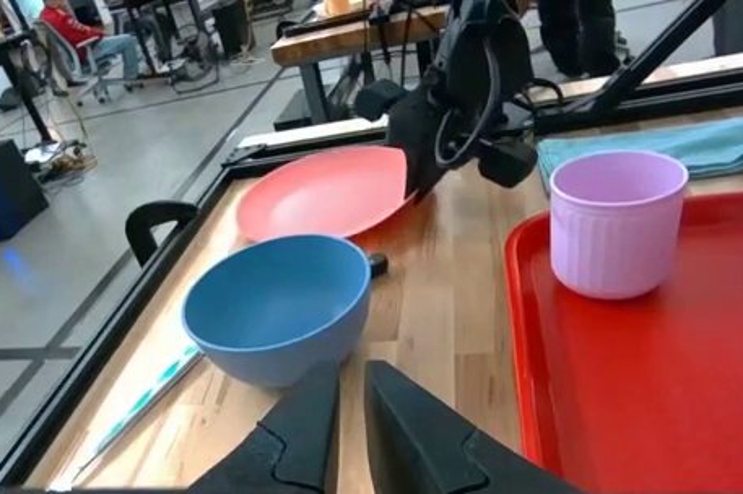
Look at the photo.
* **end effector tip to the bowl at x=275, y=307 distance:** 14.5 inches
* **the tray at x=672, y=379 offset from gripper (L/R):** Right 8.8 inches
* **fingertip plane to the tray at x=672, y=379:** 7.9 inches
